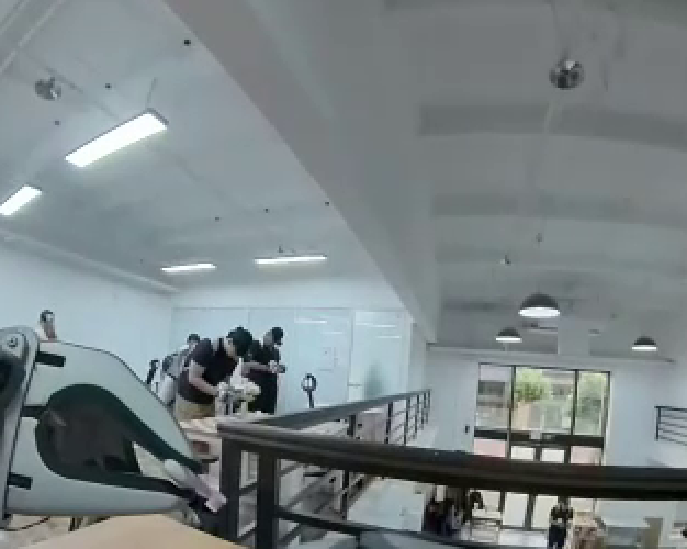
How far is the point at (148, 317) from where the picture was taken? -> About 6.578 m.
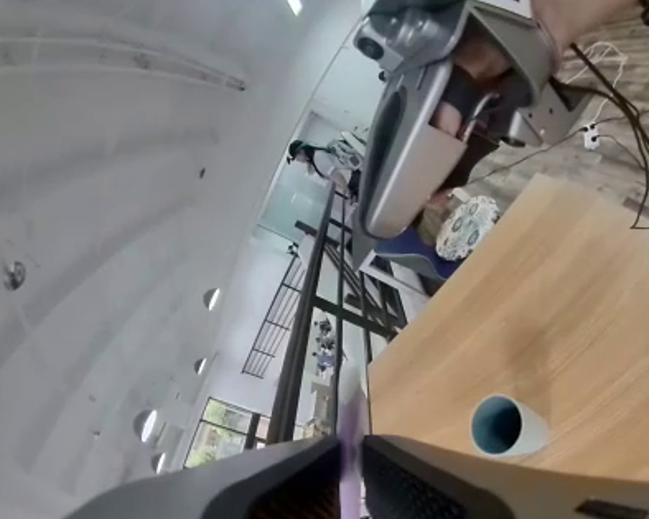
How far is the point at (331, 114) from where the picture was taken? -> About 4.820 m.
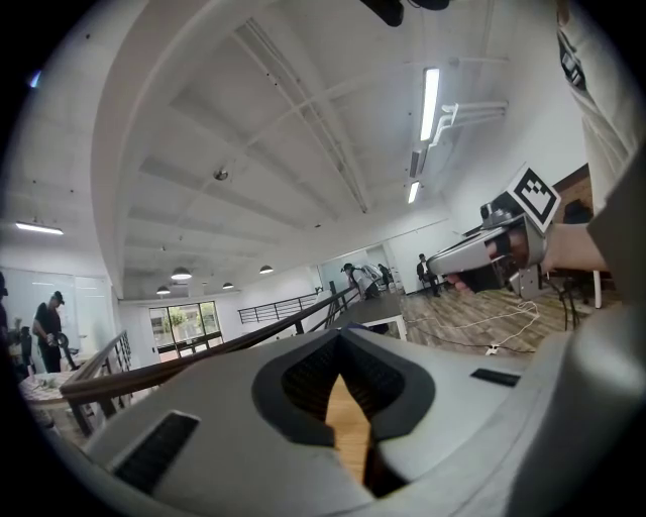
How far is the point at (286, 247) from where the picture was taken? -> About 6.056 m.
